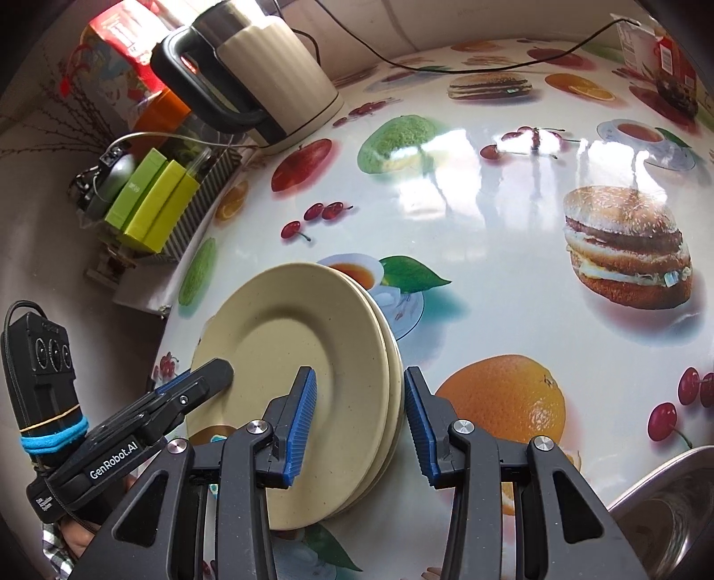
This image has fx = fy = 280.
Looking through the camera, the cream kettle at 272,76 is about 23.0 centimetres away.
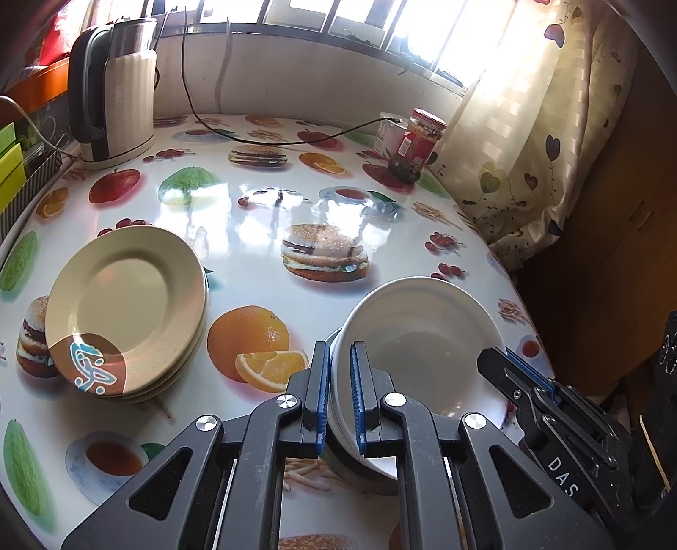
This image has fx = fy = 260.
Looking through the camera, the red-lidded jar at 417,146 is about 38.9 centimetres away.
